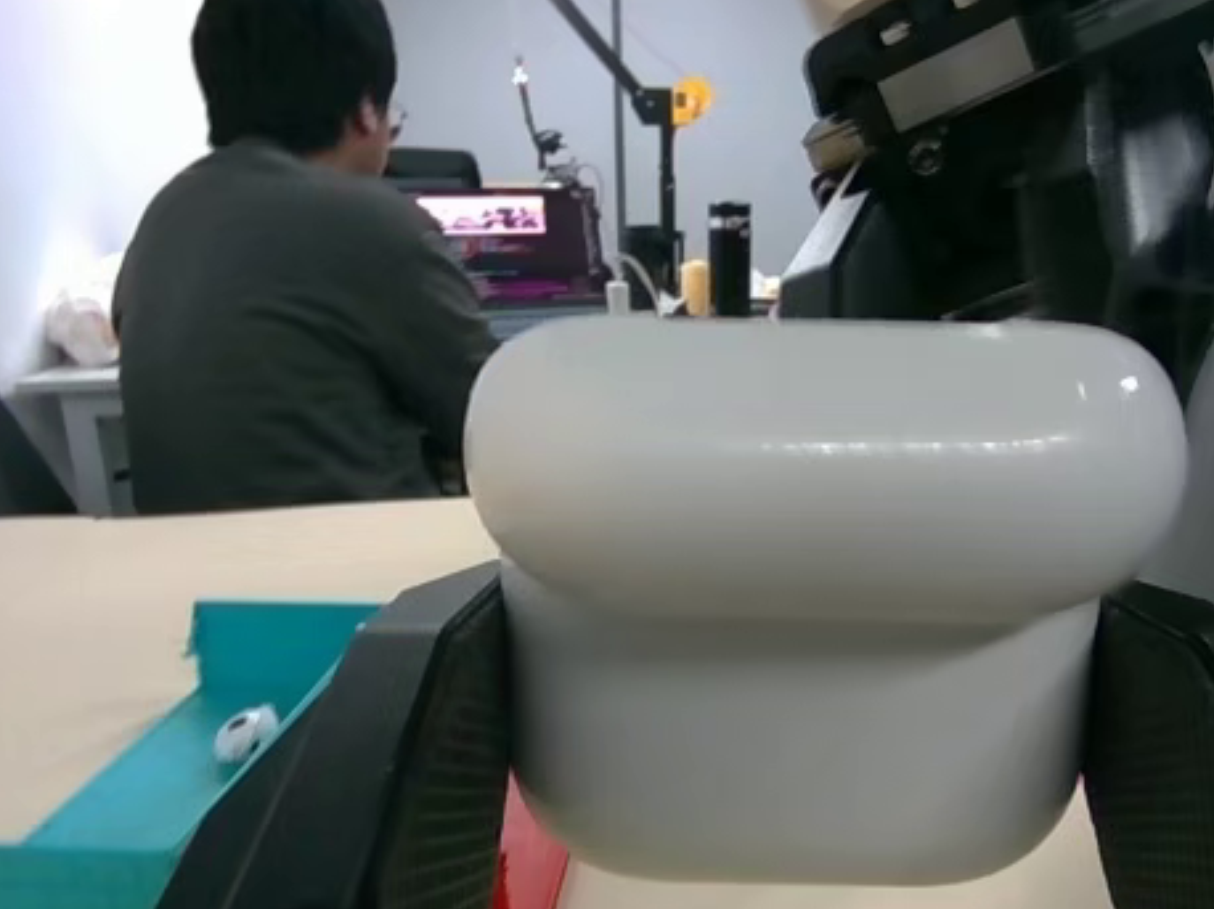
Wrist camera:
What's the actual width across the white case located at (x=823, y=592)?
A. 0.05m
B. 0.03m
A

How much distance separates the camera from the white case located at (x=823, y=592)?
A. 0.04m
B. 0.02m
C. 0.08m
C

